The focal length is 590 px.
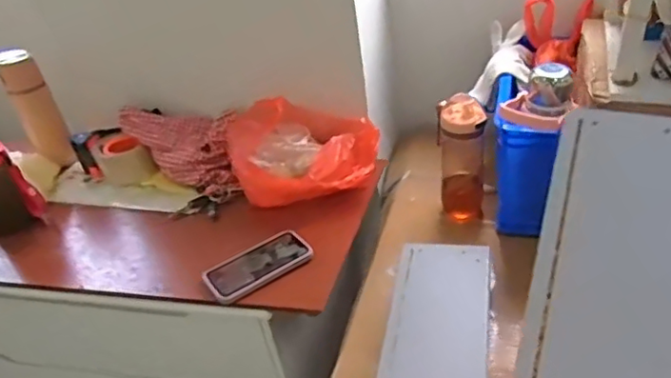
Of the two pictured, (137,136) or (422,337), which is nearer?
(422,337)

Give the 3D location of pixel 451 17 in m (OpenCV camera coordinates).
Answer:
(0.241, -0.346, 1.206)

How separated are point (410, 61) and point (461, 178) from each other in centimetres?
34.3

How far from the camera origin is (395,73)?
50.30 inches

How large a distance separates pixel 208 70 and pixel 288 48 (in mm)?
189

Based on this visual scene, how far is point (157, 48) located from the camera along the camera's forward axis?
48.66 inches

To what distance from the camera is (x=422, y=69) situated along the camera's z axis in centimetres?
126.6

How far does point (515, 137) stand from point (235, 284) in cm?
47.6

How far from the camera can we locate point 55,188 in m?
1.197

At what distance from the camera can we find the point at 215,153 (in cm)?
116.9

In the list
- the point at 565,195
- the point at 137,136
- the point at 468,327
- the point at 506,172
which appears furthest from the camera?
the point at 137,136

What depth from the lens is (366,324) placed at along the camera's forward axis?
2.893 ft

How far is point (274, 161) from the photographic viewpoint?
108.3 centimetres

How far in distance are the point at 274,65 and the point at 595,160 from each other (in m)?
0.784

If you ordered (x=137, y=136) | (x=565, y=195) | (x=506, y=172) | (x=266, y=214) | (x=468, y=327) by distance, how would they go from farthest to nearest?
(x=137, y=136), (x=266, y=214), (x=506, y=172), (x=468, y=327), (x=565, y=195)

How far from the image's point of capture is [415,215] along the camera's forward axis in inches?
44.16

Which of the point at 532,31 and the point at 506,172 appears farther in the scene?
the point at 532,31

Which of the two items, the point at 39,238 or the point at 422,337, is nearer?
the point at 422,337

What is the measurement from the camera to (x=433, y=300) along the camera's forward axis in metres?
0.803

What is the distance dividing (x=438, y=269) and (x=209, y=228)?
1.456 feet

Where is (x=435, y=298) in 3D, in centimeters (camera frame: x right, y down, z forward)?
(14.0, 15.2, 80.3)

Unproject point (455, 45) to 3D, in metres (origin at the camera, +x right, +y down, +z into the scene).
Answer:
(0.254, -0.297, 1.230)

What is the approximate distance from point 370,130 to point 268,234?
255 mm
